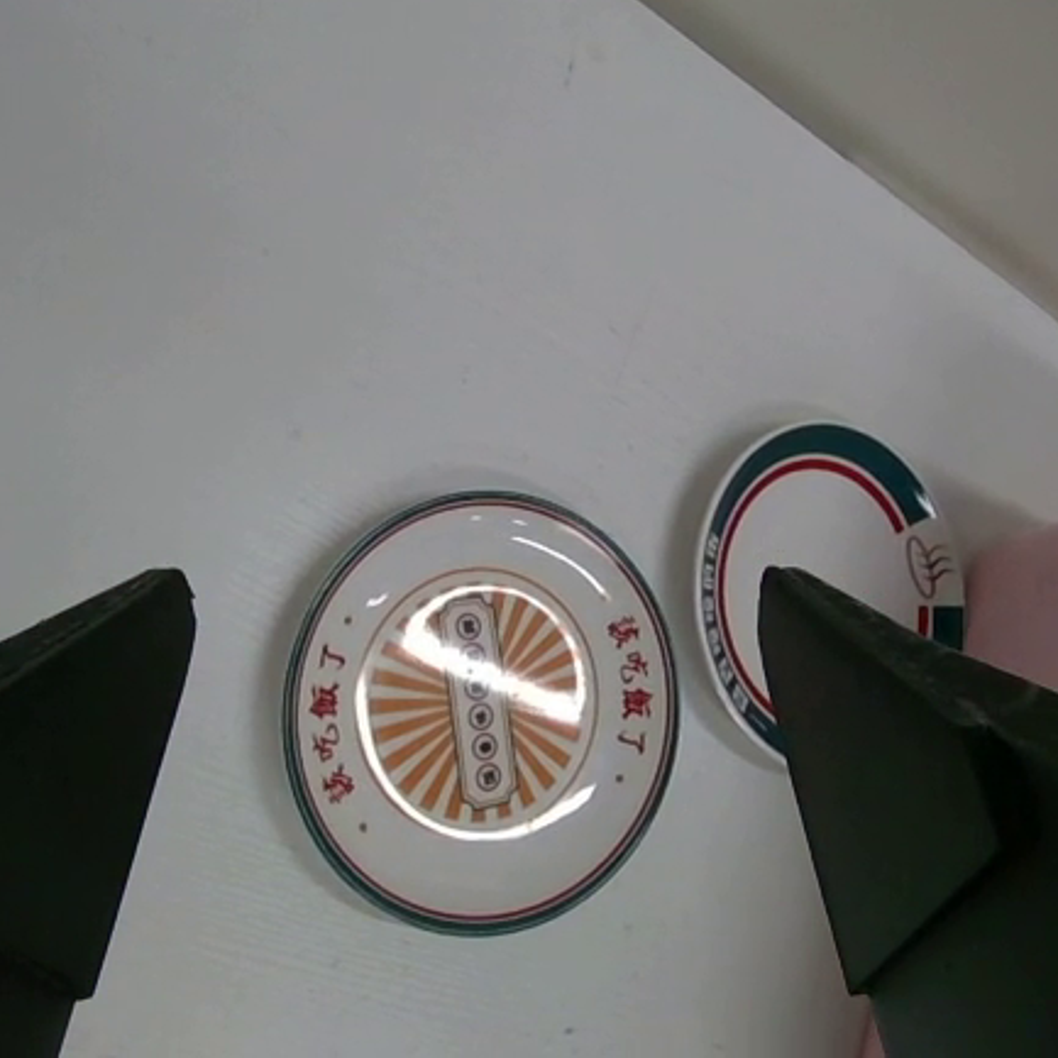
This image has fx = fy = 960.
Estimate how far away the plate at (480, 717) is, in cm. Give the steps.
Actual size ~ 17.8 cm
Opposite edges: (481, 494), (481, 932)
Apparent size = 932 - 494 = 438 px
Distance from the camera = focal length * actual size / apparent size = 960 * 17.8 / 438 = 39.0 cm
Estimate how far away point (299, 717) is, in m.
0.367
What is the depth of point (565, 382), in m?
0.449
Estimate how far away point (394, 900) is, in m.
0.371
